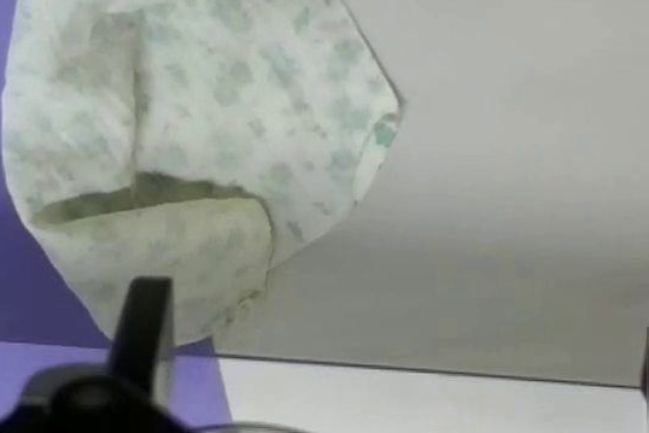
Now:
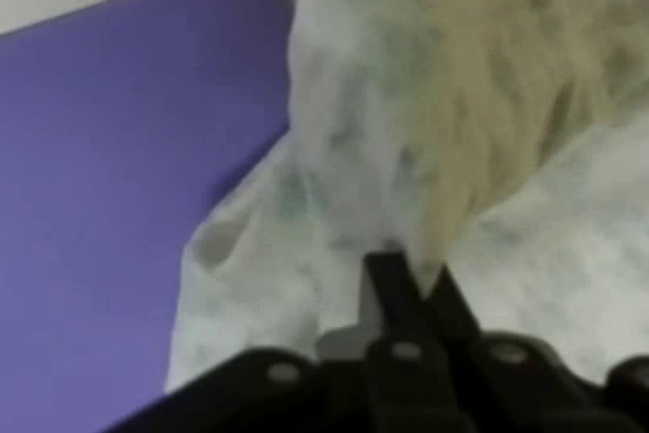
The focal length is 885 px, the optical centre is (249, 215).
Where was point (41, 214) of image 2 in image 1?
out of view
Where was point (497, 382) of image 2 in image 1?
on the gripper
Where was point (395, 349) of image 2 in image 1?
on the gripper
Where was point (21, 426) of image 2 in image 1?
out of view
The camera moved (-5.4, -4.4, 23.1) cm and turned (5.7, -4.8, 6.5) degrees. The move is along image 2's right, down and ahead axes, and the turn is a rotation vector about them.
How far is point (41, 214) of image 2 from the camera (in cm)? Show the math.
Same point in image 1: out of view, so can't triangulate
Estimated depth ~ 22.1 cm
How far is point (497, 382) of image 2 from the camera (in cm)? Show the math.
Same point in image 1: it moves with the camera, so can't triangulate
Estimated depth ~ 12.1 cm
